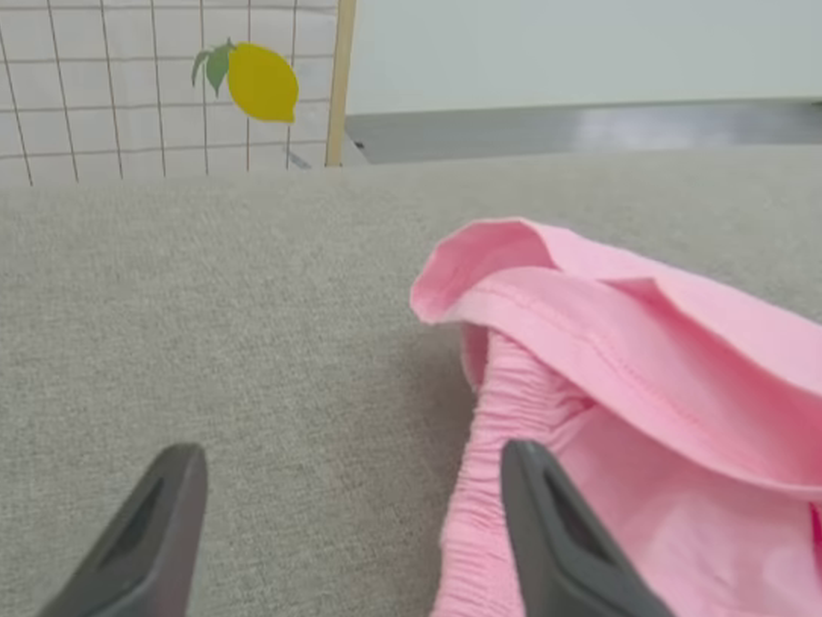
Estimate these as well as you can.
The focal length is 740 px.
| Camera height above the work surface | 0.168m |
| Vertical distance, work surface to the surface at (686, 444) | 0.050m |
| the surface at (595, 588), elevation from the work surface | 0.104m |
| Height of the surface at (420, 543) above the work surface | 0.000m |
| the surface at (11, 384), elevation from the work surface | 0.000m |
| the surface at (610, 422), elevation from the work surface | 0.045m |
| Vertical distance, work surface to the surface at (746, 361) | 0.058m |
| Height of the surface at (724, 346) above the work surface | 0.058m |
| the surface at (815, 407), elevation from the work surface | 0.055m |
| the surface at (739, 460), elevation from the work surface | 0.048m |
